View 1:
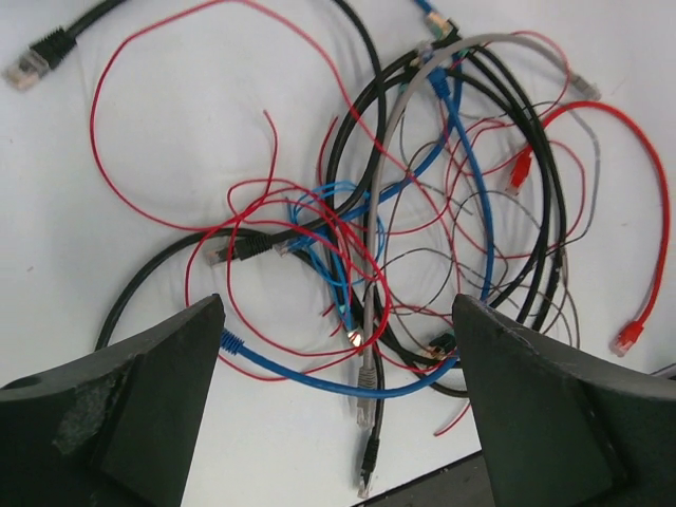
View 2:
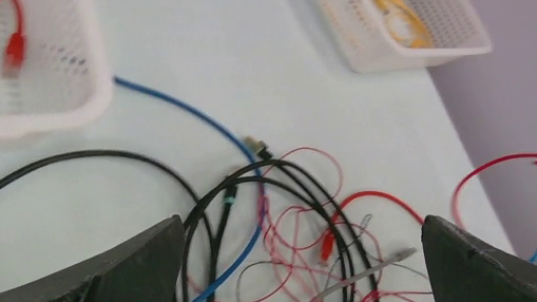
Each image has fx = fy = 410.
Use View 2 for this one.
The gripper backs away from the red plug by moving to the right.
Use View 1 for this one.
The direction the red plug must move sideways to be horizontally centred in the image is left.
